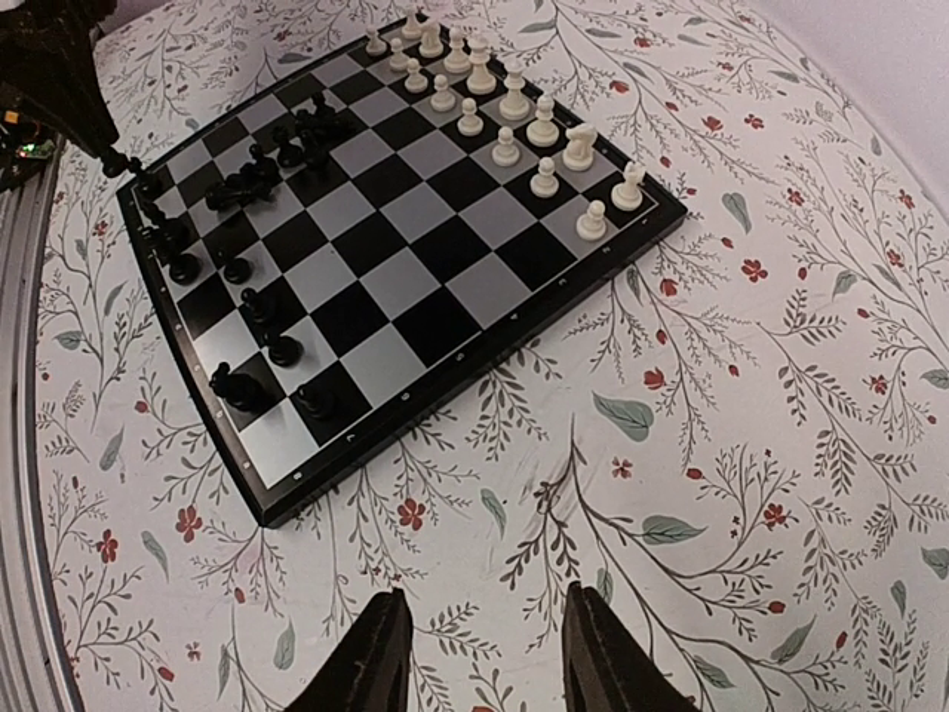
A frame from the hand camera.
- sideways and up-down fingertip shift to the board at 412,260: 3.4 cm left, 2.0 cm up
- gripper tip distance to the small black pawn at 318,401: 15.1 cm
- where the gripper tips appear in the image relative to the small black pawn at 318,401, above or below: below
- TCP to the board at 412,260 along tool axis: 19.4 cm
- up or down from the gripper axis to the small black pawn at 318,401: down
